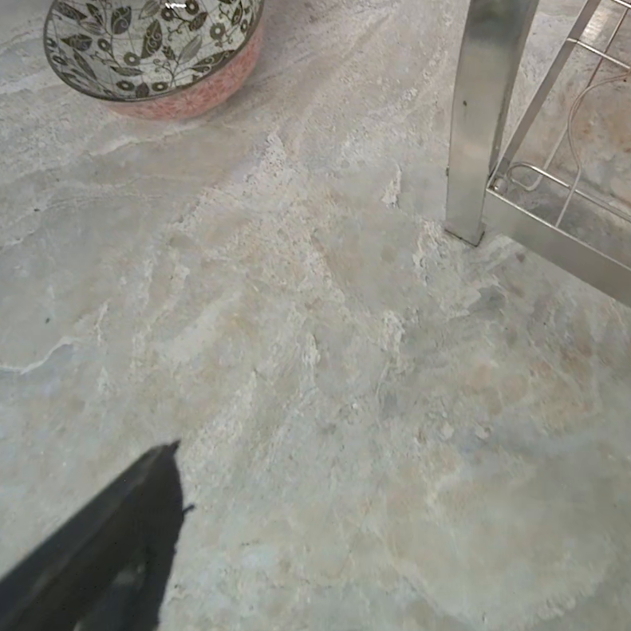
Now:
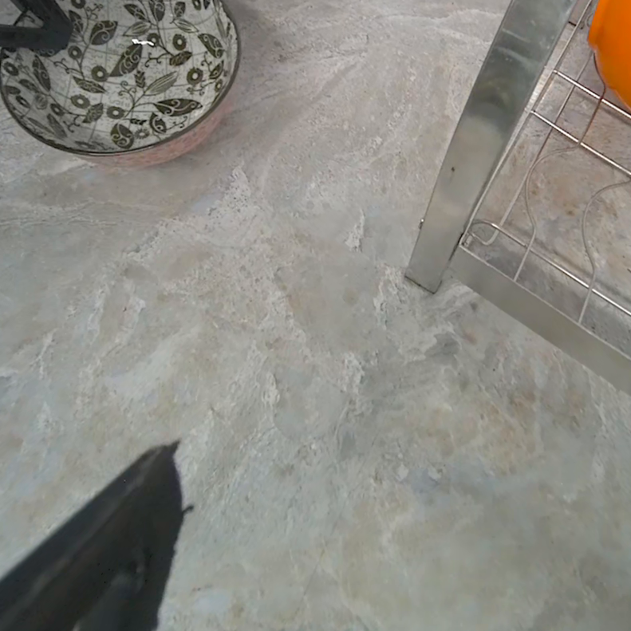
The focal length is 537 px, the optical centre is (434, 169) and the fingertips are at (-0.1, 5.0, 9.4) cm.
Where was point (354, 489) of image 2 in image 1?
[397, 448]
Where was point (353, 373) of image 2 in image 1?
[393, 331]
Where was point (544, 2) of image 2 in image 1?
out of view
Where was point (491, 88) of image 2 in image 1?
[491, 3]
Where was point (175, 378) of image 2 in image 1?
[219, 341]
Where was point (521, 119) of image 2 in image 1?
[559, 47]
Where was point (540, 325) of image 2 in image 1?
[592, 274]
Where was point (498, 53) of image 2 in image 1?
out of view
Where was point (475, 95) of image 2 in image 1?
[475, 12]
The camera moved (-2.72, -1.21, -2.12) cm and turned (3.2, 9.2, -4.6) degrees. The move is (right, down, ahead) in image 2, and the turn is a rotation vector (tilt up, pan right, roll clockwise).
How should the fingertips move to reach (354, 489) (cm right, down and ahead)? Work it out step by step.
Match in image 1: (397, 448)
Lens distortion: small
Without the rotation = (397, 448) rotated by (-3.2, -9.2, 4.6) degrees = (281, 488)
Shift in x = 281 - 354 = -73 px
Pixels from centre = 281 - 434 = -153 px
Depth = (focal length · move right - pixels from centre · move ahead) / shift = (537 · (-2.72) - (-153) · (-2.12)) / (-73) = (-1460.64 - 324.36) / (-73) = -1785 / (-73) = 24.5 cm
Right of the camera ≈ -3.6 cm
Down from the camera ≈ 13.7 cm
Offset = (right, down, depth) - fingertips = (-3.6, 13.7, 24.5) - (-0.1, 5.0, 9.4) = (-3.5, 8.7, 15.1) cm
Between the fingers? no
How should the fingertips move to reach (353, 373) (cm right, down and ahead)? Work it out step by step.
Match in image 1: (393, 331)
Lens distortion: small
Without the rotation = (393, 331) rotated by (-3.2, -9.2, 4.6) degrees = (288, 362)
Shift in x = 288 - 353 = -65 px
Pixels from centre = 288 - 434 = -146 px
Depth = (focal length · move right - pixels from centre · move ahead) / shift = (537 · (-2.72) - (-146) · (-2.12)) / (-65) = (-1460.64 - 309.52) / (-65) = -1770.16 / (-65) = 27.2 cm
Right of the camera ≈ -4.0 cm
Down from the camera ≈ 9.7 cm
Offset = (right, down, depth) - fingertips = (-4.0, 9.7, 27.2) - (-0.1, 5.0, 9.4) = (-3.9, 4.7, 17.8) cm
Between the fingers? no
